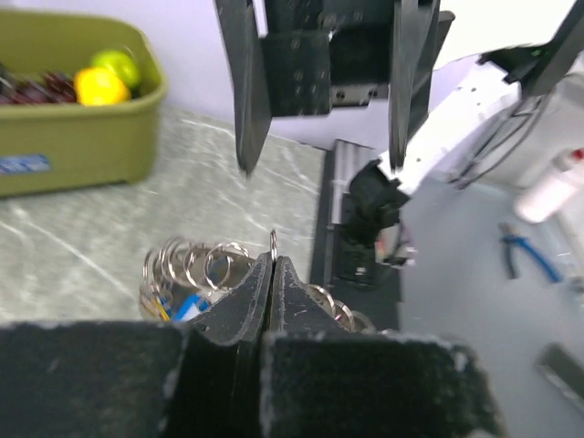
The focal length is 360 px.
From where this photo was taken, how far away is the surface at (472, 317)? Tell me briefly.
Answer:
586 mm from the camera.
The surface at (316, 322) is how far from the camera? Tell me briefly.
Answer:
81 mm from the camera.
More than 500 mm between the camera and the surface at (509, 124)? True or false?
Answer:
true
